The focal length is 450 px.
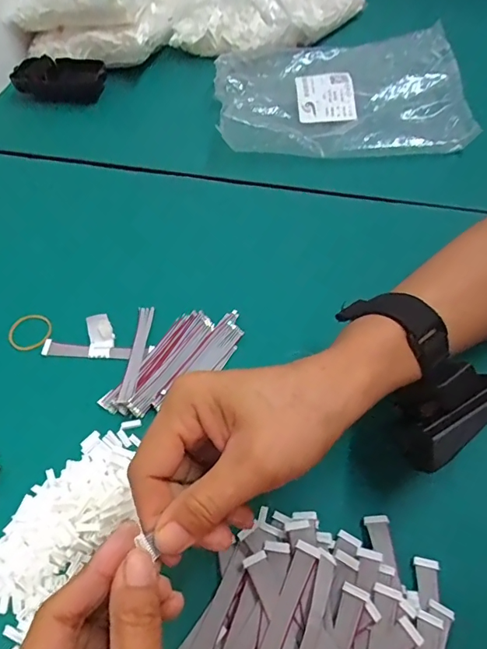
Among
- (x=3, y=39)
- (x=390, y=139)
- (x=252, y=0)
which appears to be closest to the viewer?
(x=390, y=139)

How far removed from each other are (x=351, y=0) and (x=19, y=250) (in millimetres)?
529

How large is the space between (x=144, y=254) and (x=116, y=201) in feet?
0.203

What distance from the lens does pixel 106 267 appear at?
1.620ft

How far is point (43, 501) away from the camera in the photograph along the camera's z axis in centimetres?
28.1

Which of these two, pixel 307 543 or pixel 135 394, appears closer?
pixel 307 543

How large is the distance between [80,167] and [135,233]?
86mm

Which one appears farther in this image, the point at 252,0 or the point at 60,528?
the point at 252,0

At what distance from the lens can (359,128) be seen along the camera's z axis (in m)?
0.446

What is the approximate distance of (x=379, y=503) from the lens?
0.294m

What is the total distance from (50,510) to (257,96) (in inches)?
17.45

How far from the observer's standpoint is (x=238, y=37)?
550mm

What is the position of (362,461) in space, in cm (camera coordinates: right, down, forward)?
(7.8, 9.0, 29.5)

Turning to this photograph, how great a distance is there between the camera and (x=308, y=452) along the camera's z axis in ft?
0.649

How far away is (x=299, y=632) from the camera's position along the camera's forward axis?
0.229 metres

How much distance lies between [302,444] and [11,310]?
383mm

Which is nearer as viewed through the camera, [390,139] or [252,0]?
[390,139]

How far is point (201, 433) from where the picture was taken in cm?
20.5

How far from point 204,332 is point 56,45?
18.36 inches

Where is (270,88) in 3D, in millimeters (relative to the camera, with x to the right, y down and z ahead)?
(29, -263, 504)

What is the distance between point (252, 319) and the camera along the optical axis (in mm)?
533

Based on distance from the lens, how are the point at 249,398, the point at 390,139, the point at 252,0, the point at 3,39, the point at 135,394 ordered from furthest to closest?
1. the point at 3,39
2. the point at 252,0
3. the point at 390,139
4. the point at 135,394
5. the point at 249,398

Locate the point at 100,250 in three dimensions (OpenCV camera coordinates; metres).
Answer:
(-0.156, -0.080, 0.487)
